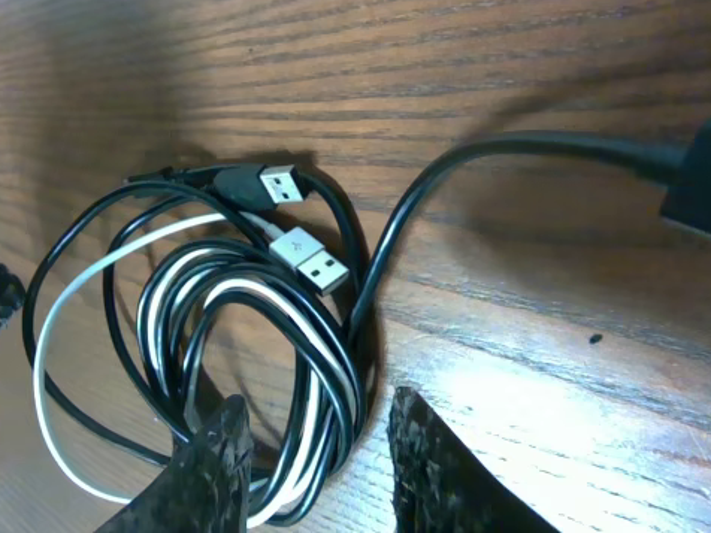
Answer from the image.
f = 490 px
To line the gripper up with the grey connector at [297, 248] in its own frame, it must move 0.4 in up.
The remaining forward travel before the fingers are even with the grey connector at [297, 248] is 2.9 in.
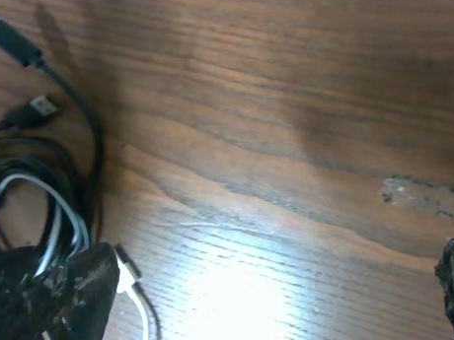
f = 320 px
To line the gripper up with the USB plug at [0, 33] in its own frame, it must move 2.4 in up.
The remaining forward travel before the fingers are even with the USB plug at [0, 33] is 5.9 in.
